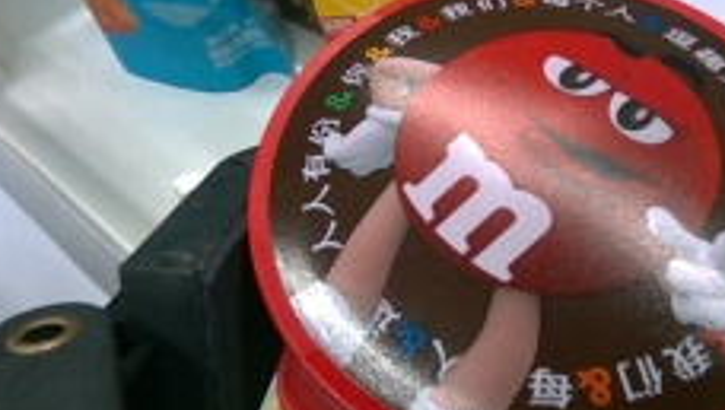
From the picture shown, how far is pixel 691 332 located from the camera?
0.205 feet

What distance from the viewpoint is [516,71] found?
80mm

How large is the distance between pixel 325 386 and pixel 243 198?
0.083 feet

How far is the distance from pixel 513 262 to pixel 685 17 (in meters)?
0.041

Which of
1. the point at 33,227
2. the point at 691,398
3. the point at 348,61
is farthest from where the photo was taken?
the point at 33,227

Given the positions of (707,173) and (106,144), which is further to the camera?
(106,144)

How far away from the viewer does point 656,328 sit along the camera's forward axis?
6.3 cm

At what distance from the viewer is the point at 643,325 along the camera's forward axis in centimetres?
6.3

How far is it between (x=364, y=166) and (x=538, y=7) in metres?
0.032

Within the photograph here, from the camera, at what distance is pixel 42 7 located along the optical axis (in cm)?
41.0

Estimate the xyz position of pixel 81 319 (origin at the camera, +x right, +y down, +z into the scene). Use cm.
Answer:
(-2.5, 1.0, 6.8)

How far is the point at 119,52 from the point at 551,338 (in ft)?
1.146

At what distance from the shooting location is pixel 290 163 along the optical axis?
0.078 metres

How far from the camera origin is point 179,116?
1.159ft

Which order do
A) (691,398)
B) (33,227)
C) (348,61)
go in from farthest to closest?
1. (33,227)
2. (348,61)
3. (691,398)

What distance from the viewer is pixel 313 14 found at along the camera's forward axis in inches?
14.16

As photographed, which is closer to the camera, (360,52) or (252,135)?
(360,52)

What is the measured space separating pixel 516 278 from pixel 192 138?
0.955 feet

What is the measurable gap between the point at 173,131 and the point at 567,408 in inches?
12.18

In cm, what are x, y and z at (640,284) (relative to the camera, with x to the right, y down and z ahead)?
(2.7, 0.8, 6.5)

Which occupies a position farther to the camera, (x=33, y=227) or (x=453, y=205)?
(x=33, y=227)

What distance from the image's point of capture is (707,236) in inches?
2.62

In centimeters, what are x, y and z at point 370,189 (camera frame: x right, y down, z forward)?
(0.1, -0.2, 7.5)
